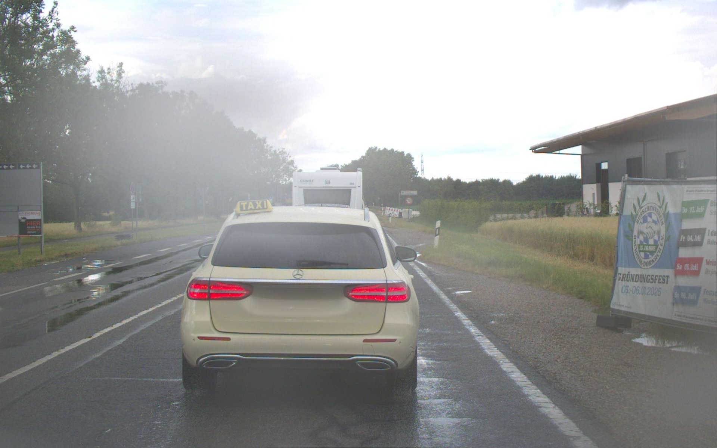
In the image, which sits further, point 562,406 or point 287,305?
point 562,406

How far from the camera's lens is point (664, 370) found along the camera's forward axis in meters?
12.4

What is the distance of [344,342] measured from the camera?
29.4 ft

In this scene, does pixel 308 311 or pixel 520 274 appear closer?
pixel 308 311

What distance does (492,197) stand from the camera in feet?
243

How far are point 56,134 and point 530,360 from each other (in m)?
46.8

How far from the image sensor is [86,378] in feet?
36.6

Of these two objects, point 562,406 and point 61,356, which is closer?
point 562,406

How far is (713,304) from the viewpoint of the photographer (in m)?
15.0

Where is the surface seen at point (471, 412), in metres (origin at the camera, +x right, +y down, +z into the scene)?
(0.84, 1.39, 9.28)

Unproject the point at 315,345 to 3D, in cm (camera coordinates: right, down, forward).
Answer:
(-29, 87, 893)

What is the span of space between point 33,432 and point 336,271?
2.31 meters

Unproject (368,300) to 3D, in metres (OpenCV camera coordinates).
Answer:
(0.09, 0.56, 8.99)

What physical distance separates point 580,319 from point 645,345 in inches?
110

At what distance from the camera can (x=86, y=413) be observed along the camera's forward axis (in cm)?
917

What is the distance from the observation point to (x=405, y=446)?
348 inches

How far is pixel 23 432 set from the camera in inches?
334

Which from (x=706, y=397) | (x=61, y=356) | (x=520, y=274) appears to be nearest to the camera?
(x=706, y=397)

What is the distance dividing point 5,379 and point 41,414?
1992 millimetres

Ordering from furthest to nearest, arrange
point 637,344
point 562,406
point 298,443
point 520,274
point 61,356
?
point 520,274
point 637,344
point 61,356
point 562,406
point 298,443

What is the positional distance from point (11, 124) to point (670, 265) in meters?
41.3

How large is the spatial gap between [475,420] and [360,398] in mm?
821

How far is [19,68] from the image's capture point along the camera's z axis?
59865 mm
